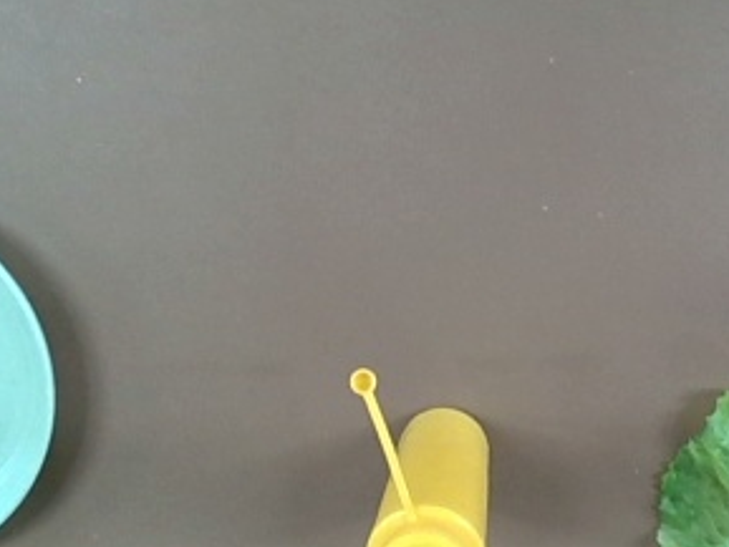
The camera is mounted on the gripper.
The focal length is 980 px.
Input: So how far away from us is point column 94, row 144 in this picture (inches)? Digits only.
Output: 20.5
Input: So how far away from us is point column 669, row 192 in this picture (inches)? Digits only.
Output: 19.0
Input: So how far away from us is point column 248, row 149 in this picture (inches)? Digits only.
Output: 20.0
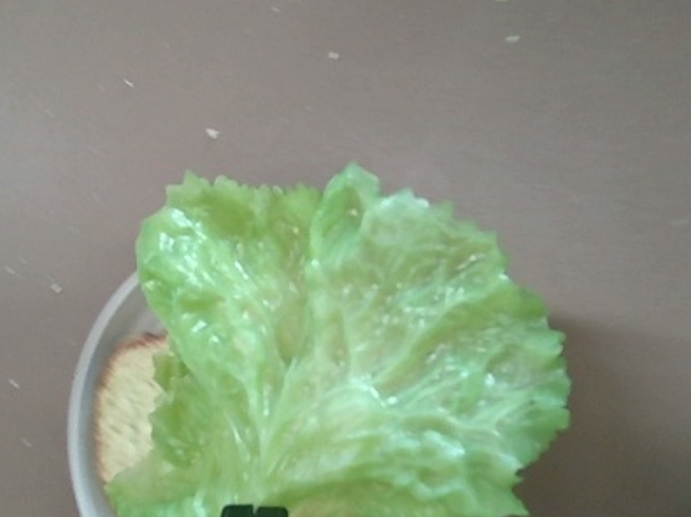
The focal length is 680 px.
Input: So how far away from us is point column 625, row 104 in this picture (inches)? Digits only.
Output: 11.0
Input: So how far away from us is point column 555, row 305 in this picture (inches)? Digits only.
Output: 11.1
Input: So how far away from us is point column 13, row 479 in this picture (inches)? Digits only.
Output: 14.8
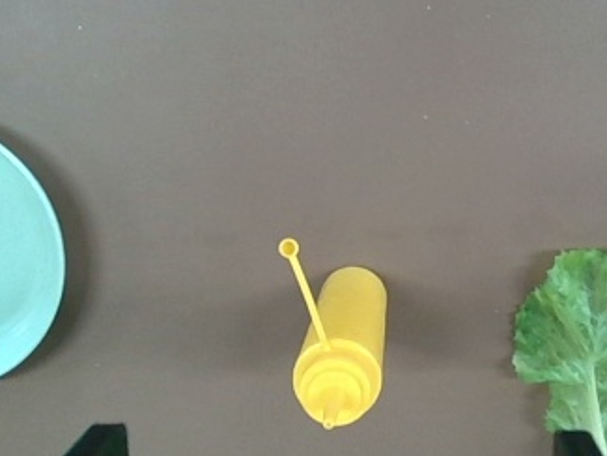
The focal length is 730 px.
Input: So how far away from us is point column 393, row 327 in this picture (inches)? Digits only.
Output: 20.7
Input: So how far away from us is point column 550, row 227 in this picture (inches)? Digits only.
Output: 19.5
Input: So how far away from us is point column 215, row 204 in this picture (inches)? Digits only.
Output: 20.6
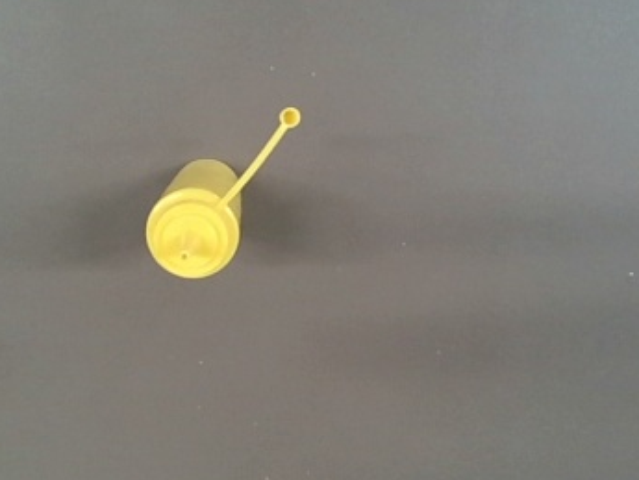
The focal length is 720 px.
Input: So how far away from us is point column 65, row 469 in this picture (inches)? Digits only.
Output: 21.1
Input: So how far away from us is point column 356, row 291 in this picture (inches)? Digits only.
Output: 20.7
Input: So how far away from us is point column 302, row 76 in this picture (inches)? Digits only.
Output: 19.3
